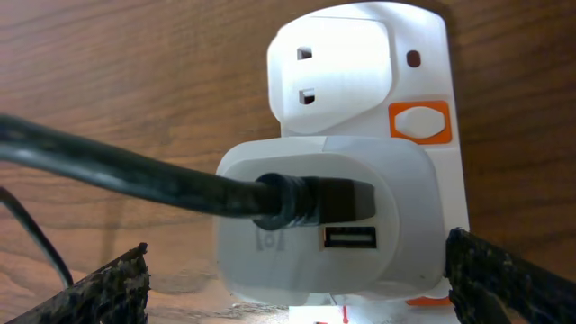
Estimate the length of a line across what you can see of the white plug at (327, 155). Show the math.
Actual size ~ 8.4 cm
Opposite edges: (221, 164), (459, 145)
Size in the image = sqrt((459 - 221)**2 + (164 - 145)**2) = 239 px
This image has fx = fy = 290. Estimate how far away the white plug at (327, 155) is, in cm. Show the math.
Distance from the camera = focal length * actual size / size in the image = 290 * 8.4 / 239 = 10.2 cm
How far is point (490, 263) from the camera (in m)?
0.070
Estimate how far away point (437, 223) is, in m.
0.071
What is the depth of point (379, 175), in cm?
7.4
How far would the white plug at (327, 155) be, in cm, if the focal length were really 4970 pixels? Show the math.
Distance from the camera = focal length * actual size / size in the image = 4970 * 8.4 / 239 = 174.7 cm
